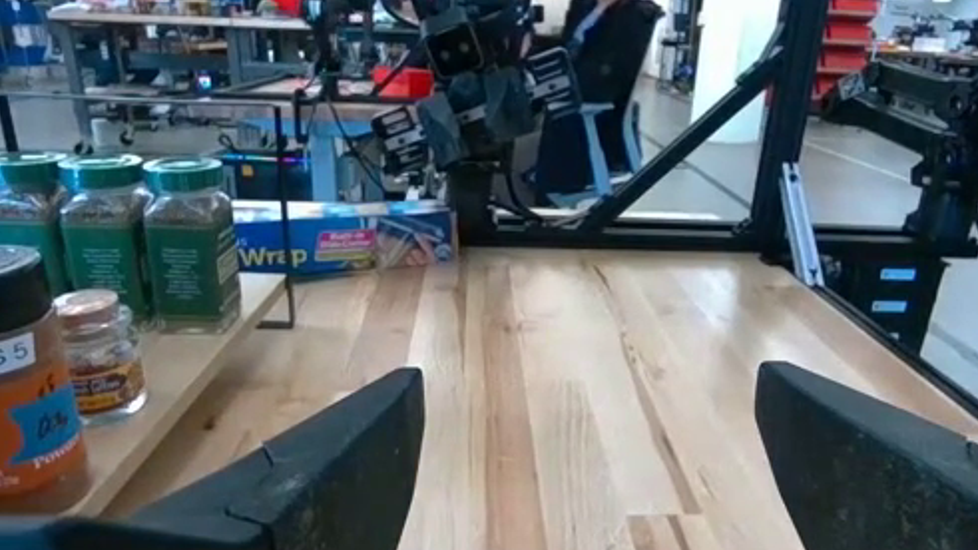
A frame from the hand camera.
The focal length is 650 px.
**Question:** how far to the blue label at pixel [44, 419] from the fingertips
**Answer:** approx. 24.9 cm

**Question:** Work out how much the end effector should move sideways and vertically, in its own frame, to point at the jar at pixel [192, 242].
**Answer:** 22.1 cm to the left, 5.8 cm down

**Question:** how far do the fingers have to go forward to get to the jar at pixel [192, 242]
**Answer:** approx. 28.2 cm

